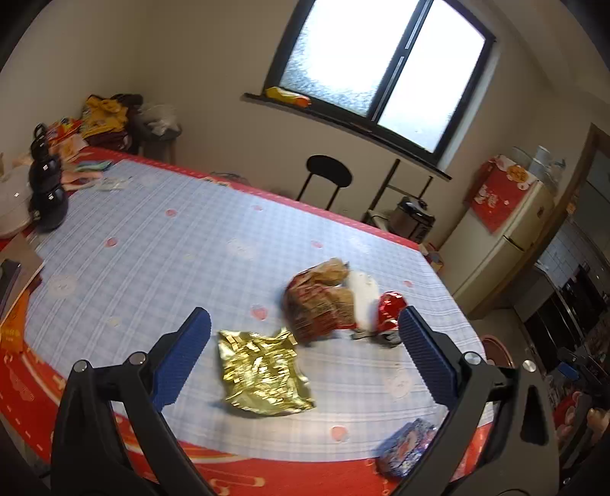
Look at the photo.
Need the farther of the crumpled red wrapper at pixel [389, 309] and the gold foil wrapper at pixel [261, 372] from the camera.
crumpled red wrapper
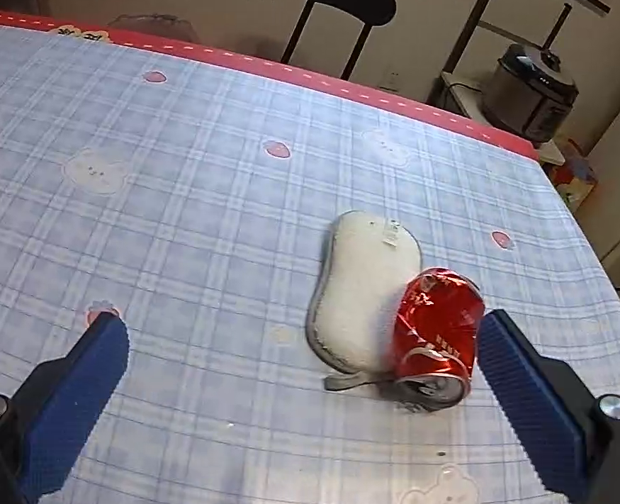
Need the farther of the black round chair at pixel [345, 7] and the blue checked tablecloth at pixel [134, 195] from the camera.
black round chair
